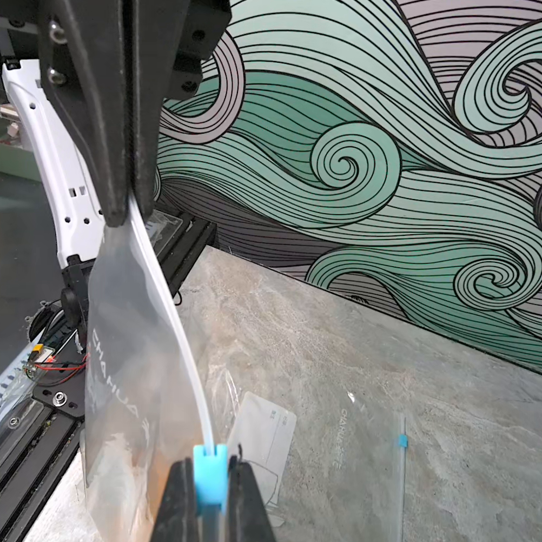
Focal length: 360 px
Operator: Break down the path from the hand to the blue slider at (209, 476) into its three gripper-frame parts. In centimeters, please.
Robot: 0.3cm left; 0.6cm up; 0.3cm back.
